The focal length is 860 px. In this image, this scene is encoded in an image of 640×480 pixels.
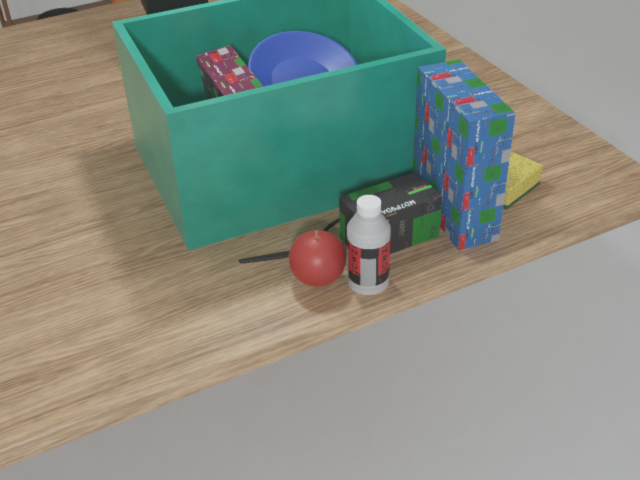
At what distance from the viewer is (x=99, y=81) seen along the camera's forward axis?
5.278 feet

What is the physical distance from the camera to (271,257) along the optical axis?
1.19 m

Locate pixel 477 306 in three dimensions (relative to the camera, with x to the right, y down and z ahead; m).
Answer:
(0.370, 0.156, 2.032)

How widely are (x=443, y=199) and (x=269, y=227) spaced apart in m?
0.25

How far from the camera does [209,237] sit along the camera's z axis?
1.22 meters

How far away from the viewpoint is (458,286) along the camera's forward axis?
3.848 ft

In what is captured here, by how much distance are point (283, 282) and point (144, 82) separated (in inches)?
12.92

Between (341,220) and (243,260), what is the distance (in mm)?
147

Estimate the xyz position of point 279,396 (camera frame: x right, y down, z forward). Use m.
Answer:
(-0.086, 0.332, 1.834)

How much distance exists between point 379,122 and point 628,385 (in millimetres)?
960

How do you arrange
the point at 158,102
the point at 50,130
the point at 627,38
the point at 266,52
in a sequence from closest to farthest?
1. the point at 158,102
2. the point at 266,52
3. the point at 50,130
4. the point at 627,38

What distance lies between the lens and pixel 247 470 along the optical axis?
168.9 cm

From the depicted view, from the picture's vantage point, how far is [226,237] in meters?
1.23

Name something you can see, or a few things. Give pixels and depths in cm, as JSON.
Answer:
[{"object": "bottle", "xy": [368, 248], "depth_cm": 108.3}]

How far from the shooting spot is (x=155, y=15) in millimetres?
1306

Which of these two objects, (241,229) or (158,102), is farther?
(241,229)

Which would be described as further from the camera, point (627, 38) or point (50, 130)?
point (627, 38)

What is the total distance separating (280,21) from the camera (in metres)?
1.39
